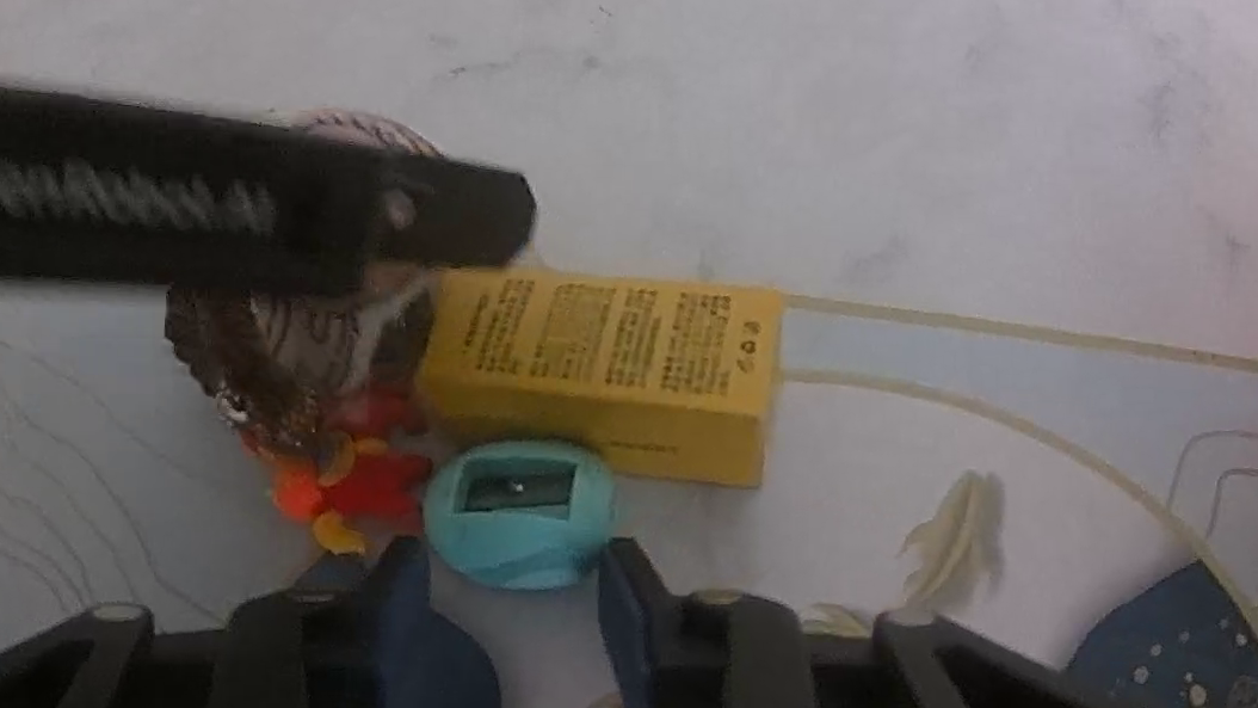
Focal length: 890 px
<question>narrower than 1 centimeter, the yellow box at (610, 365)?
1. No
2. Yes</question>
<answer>1</answer>
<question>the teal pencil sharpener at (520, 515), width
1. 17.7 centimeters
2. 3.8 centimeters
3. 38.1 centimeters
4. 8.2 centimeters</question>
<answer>2</answer>
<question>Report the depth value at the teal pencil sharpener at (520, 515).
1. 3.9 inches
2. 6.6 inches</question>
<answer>2</answer>
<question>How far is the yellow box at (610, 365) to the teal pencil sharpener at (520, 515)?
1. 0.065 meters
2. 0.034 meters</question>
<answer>2</answer>
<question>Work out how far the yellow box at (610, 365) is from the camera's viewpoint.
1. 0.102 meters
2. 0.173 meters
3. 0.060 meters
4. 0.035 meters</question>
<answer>2</answer>
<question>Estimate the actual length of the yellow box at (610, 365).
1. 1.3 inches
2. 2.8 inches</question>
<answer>2</answer>
